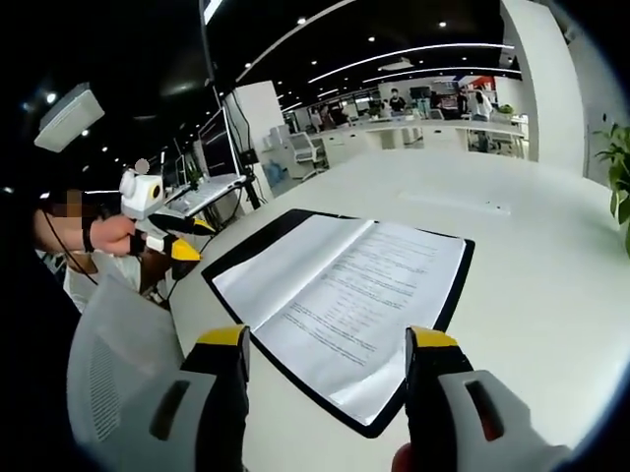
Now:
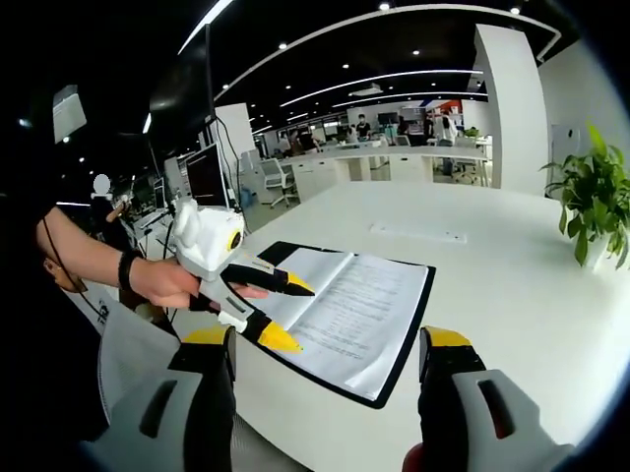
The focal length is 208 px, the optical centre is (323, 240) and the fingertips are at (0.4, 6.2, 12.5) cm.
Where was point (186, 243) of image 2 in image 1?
[126, 194]
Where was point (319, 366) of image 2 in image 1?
[305, 365]
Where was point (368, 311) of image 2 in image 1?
[383, 294]
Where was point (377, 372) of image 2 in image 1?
[380, 385]
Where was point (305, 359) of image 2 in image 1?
[290, 353]
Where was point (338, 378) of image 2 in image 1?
[325, 386]
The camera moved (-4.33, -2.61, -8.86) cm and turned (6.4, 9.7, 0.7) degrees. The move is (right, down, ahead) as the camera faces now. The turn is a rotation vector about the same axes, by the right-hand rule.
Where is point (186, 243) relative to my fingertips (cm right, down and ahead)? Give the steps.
In image 1: (126, 194)
Lens distortion: too large to triangulate
Depth by eye ≈ 17.7 cm
Right of the camera ≈ -13.8 cm
Down from the camera ≈ 0.3 cm
From the fingertips = (right, down, depth) − fingertips = (-13.8, 0.3, 17.7) − (0.4, 6.2, 12.5) = (-14.2, -5.9, 5.2) cm
Between the fingers? no
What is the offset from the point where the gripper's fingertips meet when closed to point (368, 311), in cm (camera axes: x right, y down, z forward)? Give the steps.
In image 1: (383, 294)
Lens distortion: small
Without the rotation = (383, 294) rotated by (-6.4, -9.7, -0.7) degrees = (348, 317)
Parallax in x = 348 − 368 = -20 px
Pixels from centre = 348 − 323 = 25 px
Depth = (focal length × move right − pixels from centre × move ahead) ÷ parallax = (208 × (-4.33) − 25 × (-8.86)) ÷ (-20) = (-900.64 − (-221.5)) ÷ (-20) = -679.14 ÷ (-20) = 34.0 cm
Right of the camera ≈ 7.8 cm
Down from the camera ≈ 12.3 cm
From the fingertips = (right, down, depth) − fingertips = (7.8, 12.3, 34.0) − (0.4, 6.2, 12.5) = (7.4, 6.1, 21.5) cm
Between the fingers? no
